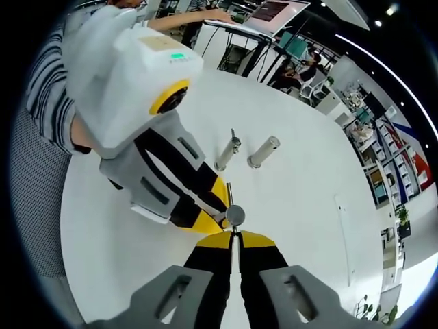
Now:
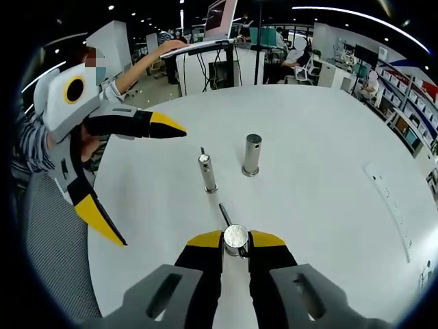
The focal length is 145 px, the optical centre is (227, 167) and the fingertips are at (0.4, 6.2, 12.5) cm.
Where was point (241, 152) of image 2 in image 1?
[251, 144]
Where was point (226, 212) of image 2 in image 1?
[231, 192]
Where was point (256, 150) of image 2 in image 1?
[271, 151]
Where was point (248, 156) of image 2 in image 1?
[261, 152]
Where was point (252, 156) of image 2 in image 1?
[264, 153]
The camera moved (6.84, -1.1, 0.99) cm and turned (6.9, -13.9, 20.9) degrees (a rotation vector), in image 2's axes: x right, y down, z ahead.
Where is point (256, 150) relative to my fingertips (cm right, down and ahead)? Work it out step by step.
In image 1: (271, 151)
Lens distortion: small
Without the rotation = (271, 151) rotated by (-6.9, 13.9, -20.9) degrees = (305, 145)
Disparity in x = 305 - 256 = 49 px
Pixels from centre = 305 - 227 = 78 px
Depth = (focal length * move right - pixels from centre * move ahead) / disparity = (145 * 6.84 - 78 * 0.99) / 49 = (991.8 - 77.22) / 49 = 914.58 / 49 = 18.7 cm
Right of the camera = (x - centre x) * depth / focal length = (256 - 227) * 18.7 / 145 = 3.7 cm
Down from the camera = (y - centre y) * depth / focal length = (150 - 167) * 18.7 / 145 = -2.2 cm
From the fingertips = (right, down, depth) - fingertips = (3.7, -2.2, 18.7) - (0.4, 6.2, 12.5) = (3.3, -8.4, 6.2) cm
Would the fingertips close on that exact spot? no
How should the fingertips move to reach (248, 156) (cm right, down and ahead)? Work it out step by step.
In image 1: (261, 152)
Lens distortion: small
Without the rotation = (261, 152) rotated by (-6.9, 13.9, -20.9) degrees = (295, 150)
Disparity in x = 295 - 248 = 47 px
Pixels from centre = 295 - 227 = 68 px
Depth = (focal length * move right - pixels from centre * move ahead) / disparity = (145 * 6.84 - 68 * 0.99) / 47 = (991.8 - 67.32) / 47 = 924.48 / 47 = 19.7 cm
Right of the camera = (x - centre x) * depth / focal length = (248 - 227) * 19.7 / 145 = 2.9 cm
Down from the camera = (y - centre y) * depth / focal length = (156 - 167) * 19.7 / 145 = -1.5 cm
From the fingertips = (right, down, depth) - fingertips = (2.9, -1.5, 19.7) - (0.4, 6.2, 12.5) = (2.5, -7.7, 7.2) cm
Would the fingertips close on that exact spot? no
